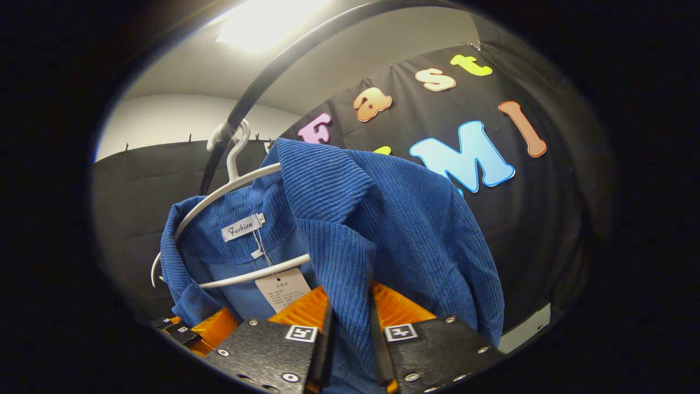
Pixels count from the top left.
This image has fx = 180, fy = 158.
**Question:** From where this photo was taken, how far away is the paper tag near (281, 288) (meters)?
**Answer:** 0.135 m

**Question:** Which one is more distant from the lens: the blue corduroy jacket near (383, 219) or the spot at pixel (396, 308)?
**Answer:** the blue corduroy jacket near (383, 219)

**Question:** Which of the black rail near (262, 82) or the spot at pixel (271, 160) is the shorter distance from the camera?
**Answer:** the black rail near (262, 82)

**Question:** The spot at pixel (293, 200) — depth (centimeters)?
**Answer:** 11.5 cm

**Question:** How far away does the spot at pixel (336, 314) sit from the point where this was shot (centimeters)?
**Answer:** 8.9 cm

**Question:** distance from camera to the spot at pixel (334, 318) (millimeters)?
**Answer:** 85 mm

